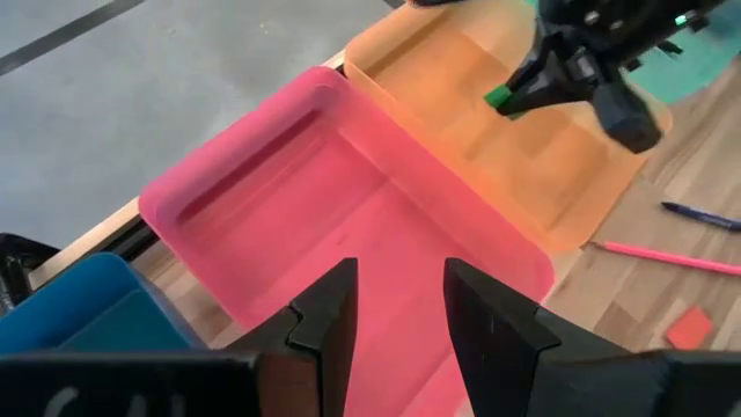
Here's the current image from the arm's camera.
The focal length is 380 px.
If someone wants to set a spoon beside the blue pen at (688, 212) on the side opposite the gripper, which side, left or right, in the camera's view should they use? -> Right
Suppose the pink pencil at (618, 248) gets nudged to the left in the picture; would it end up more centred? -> Yes
